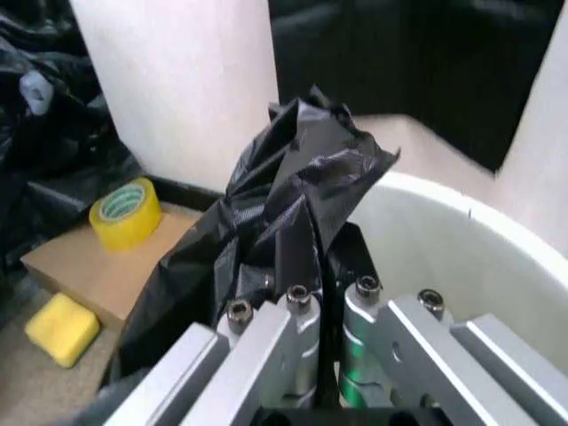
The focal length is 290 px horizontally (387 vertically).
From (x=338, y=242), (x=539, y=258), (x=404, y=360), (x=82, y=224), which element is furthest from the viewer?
(x=82, y=224)

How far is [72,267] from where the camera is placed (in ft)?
1.723

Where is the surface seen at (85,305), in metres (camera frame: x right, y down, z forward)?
(-0.336, 0.115, 0.497)

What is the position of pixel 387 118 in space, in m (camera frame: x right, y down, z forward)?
(0.150, -0.103, 0.407)

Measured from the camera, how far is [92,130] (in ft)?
2.253

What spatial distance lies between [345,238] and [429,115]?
0.311m

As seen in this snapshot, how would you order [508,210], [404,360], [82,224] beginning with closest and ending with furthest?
1. [404,360]
2. [508,210]
3. [82,224]

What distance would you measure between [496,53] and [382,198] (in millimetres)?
165

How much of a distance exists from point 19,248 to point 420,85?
0.722 m

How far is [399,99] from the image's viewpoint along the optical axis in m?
0.379

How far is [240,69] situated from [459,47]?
30.6 cm

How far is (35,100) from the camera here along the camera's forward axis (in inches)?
23.82

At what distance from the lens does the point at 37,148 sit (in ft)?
2.047

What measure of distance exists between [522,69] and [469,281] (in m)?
0.166

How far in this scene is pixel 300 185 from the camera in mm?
128

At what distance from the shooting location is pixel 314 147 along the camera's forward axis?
0.434 feet

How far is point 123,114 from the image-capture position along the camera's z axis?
2.126ft

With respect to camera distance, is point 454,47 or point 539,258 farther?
point 454,47

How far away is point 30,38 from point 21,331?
45.5 cm

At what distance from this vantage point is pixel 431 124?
0.360 m

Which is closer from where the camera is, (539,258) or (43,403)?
(539,258)

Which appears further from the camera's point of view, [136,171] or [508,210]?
[136,171]

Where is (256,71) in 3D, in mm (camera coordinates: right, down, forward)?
(-38, -170, 456)
